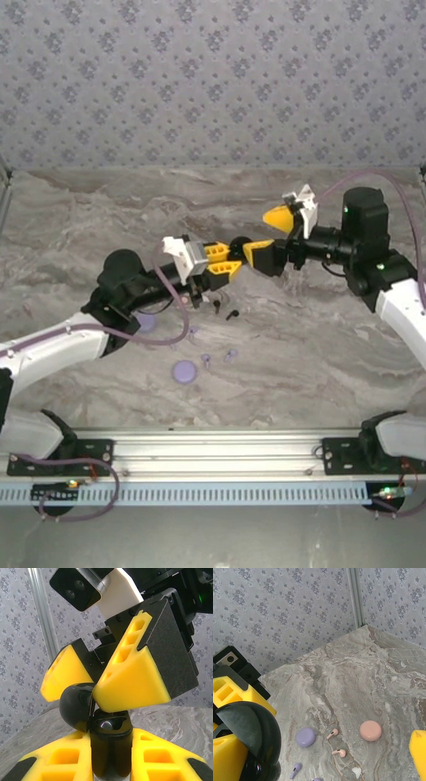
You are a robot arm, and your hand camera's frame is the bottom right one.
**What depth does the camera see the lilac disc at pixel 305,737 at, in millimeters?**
The depth is 427mm.

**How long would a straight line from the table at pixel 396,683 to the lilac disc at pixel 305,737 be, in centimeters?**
I get 30cm.

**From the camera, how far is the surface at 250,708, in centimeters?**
9cm.

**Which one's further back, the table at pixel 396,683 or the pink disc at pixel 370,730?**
Farther: the table

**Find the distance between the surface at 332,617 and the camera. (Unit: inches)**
Roughly 32in from the viewpoint.

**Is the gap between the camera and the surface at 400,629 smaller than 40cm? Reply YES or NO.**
NO.

